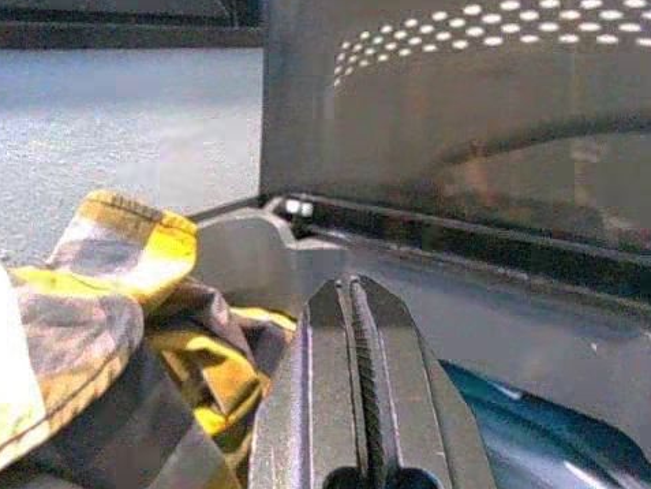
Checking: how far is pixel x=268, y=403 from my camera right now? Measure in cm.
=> about 8 cm
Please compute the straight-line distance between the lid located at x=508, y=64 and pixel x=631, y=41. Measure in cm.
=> about 7 cm
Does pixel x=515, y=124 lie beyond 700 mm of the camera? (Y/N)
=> N
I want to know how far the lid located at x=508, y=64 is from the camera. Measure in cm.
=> about 34 cm
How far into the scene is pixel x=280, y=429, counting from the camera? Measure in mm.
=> about 72 mm
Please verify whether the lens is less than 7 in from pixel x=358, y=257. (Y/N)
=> N
